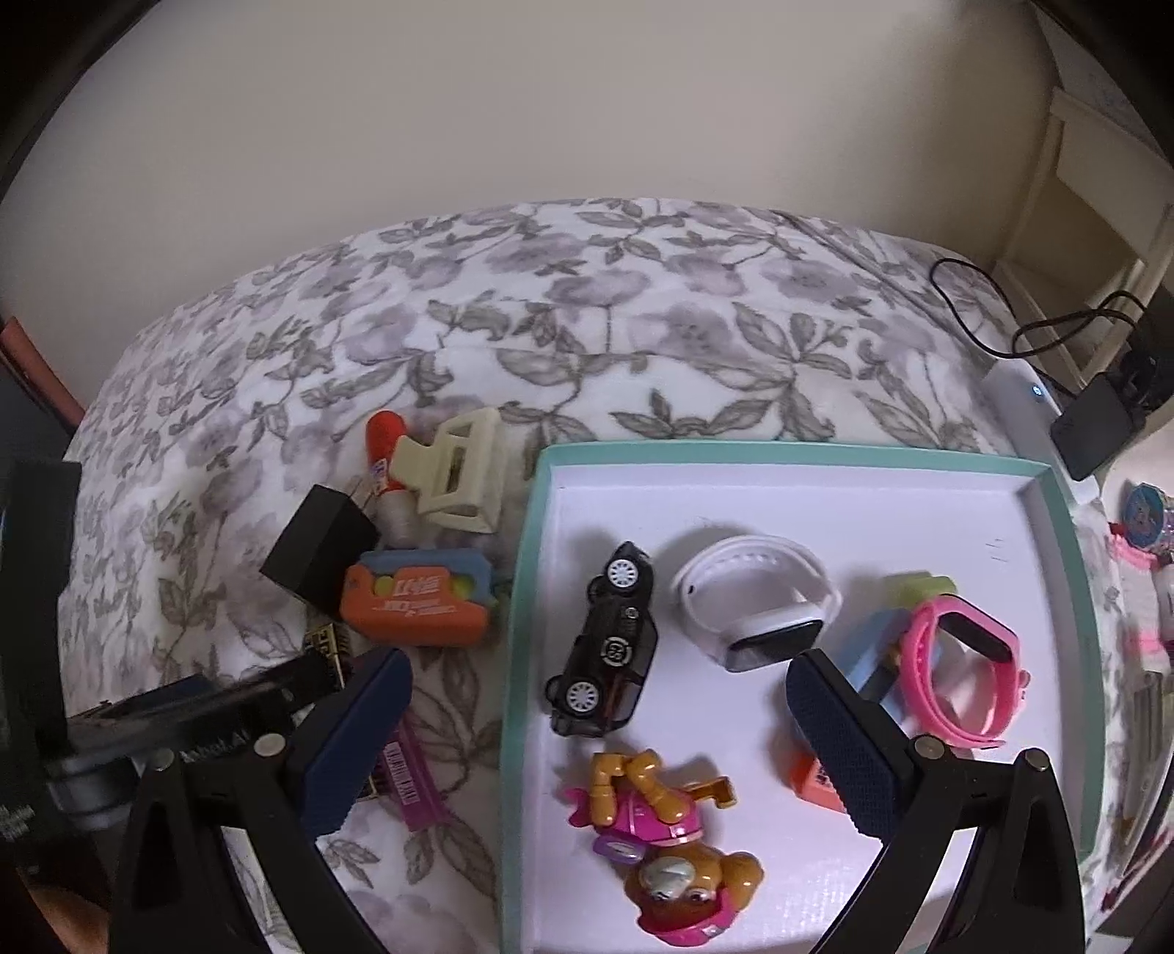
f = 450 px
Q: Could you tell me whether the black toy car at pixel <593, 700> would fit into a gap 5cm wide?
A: yep
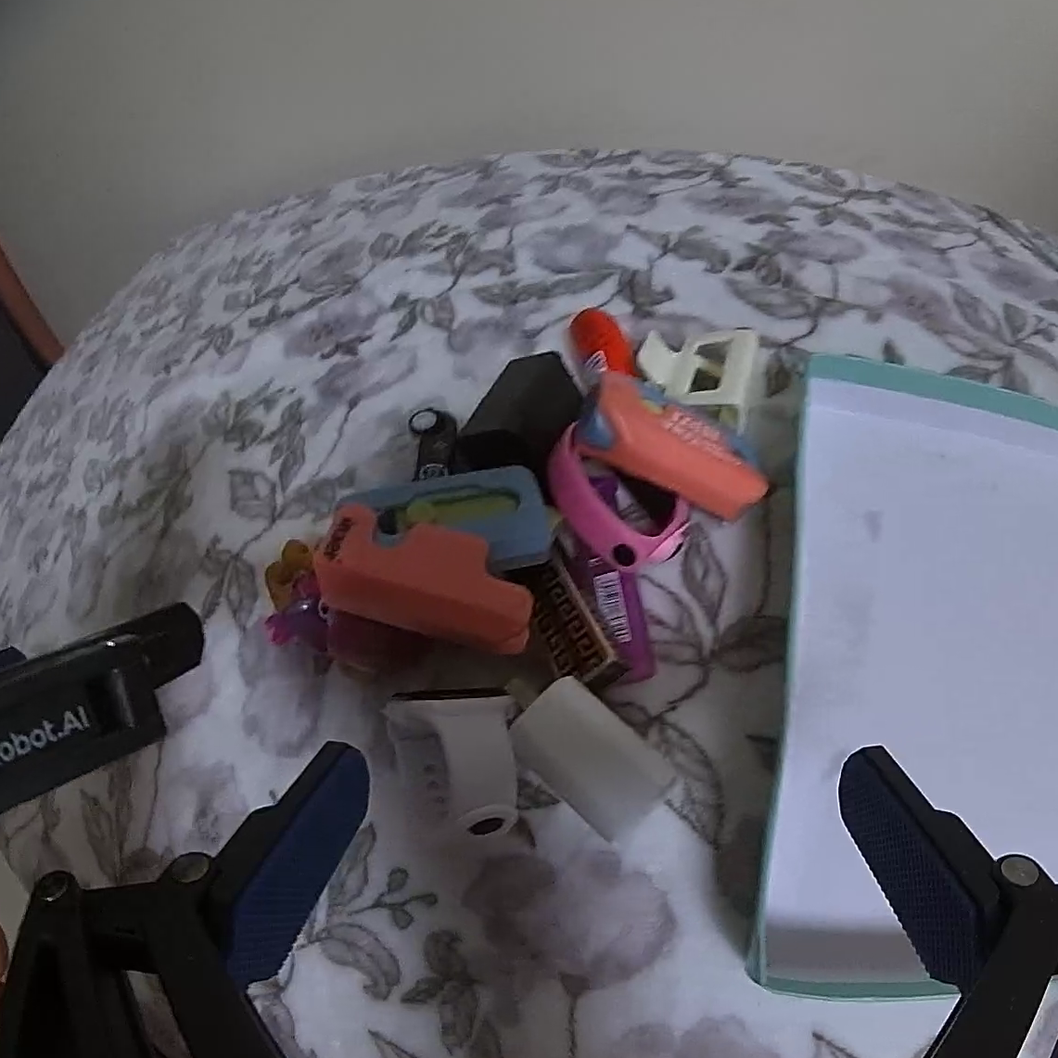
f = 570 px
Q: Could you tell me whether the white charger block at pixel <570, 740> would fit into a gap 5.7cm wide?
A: yep
